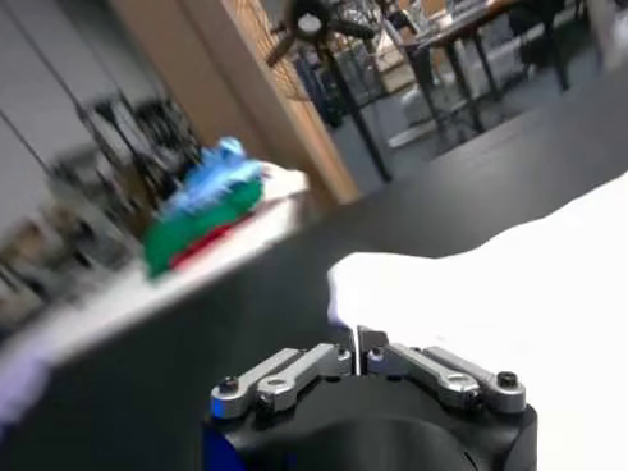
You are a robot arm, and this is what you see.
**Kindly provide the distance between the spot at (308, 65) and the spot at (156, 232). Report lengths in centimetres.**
591.2 centimetres

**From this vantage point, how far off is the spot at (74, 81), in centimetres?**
494.8 centimetres

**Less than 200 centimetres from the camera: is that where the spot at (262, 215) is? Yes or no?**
Yes

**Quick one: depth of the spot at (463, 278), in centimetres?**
32.3 centimetres

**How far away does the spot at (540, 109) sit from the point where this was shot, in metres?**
0.520 metres

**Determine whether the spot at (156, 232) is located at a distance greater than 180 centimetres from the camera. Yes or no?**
No

